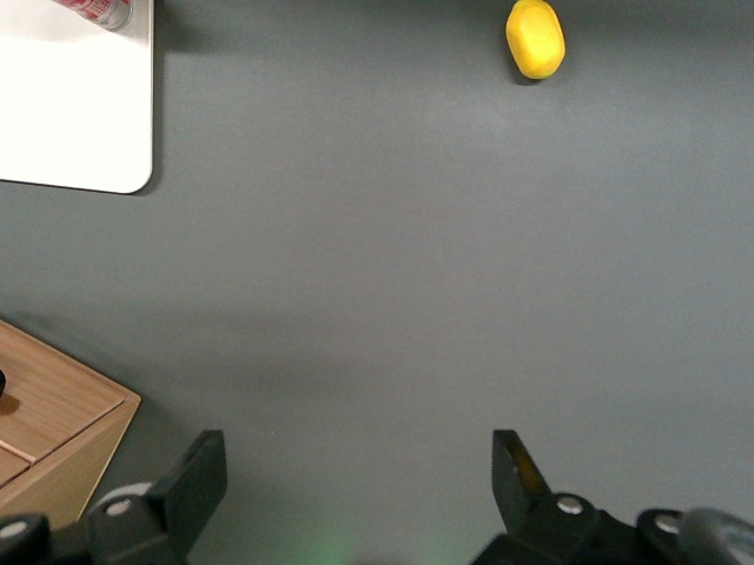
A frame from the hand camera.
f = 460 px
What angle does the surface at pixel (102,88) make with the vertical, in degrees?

~90 deg

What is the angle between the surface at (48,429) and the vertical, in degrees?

~0 deg

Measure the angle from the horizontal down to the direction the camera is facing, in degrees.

~78 deg

